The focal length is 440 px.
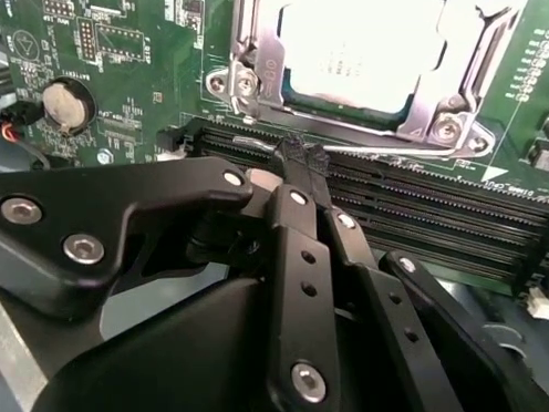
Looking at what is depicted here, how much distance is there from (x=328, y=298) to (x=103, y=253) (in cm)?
4.1

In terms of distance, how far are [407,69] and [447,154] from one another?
3.0 centimetres

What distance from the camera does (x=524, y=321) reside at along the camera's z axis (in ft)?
0.58

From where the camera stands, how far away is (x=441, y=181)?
0.16 metres

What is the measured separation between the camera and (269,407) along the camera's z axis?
0.195 ft

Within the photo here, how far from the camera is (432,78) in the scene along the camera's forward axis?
0.443ft

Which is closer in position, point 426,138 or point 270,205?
point 270,205

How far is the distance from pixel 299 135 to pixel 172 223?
7.8 centimetres

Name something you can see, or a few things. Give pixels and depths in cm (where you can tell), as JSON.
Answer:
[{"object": "thin wire lever", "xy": [396, 150]}, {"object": "cpu", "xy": [364, 29], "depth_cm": 13.1}, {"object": "green board", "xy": [132, 12], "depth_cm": 15.5}, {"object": "cover", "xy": [260, 38], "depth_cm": 14.2}]

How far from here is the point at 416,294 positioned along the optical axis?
110 mm

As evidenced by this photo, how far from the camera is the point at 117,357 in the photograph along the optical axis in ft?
0.20

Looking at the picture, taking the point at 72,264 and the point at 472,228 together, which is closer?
the point at 72,264

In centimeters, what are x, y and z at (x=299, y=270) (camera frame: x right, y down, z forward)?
(0.5, 1.3, 8.6)

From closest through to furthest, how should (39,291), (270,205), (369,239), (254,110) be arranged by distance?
(39,291) → (270,205) → (254,110) → (369,239)

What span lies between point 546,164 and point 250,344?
4.65 inches

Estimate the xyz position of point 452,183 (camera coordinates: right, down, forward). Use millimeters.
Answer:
(64, -8, 160)

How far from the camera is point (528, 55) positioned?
0.429 feet

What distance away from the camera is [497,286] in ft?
0.59
